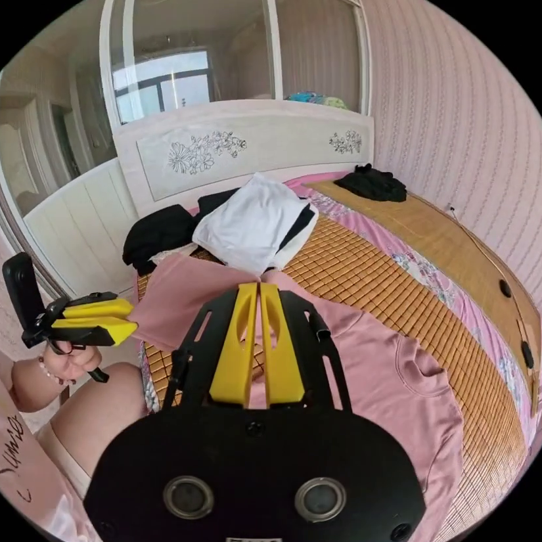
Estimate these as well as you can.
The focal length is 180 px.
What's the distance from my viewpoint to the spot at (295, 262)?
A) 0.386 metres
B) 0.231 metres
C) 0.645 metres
C
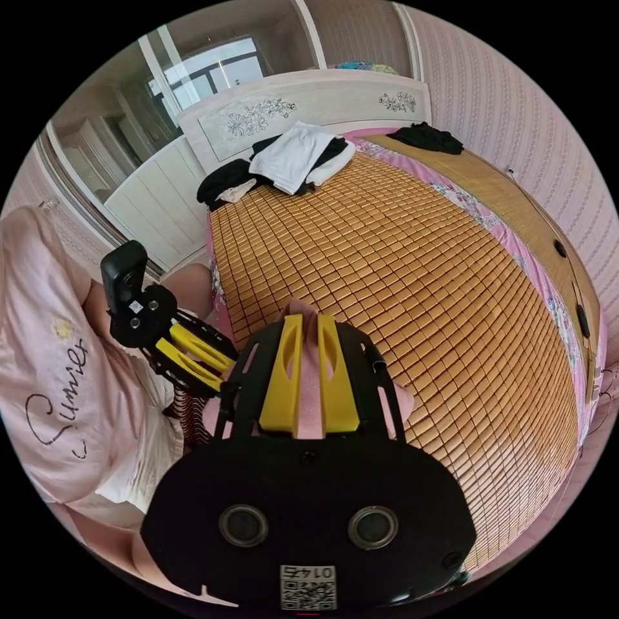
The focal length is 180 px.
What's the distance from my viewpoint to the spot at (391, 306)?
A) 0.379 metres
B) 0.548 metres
A
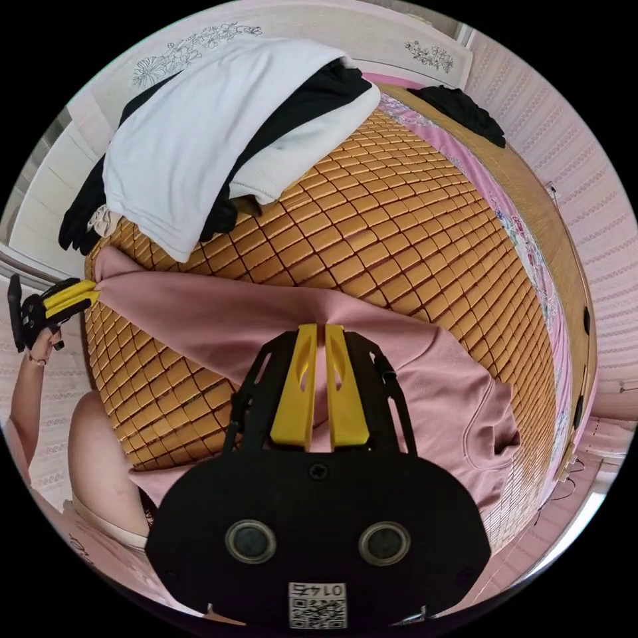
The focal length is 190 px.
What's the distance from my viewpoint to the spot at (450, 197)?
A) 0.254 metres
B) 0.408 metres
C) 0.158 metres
A
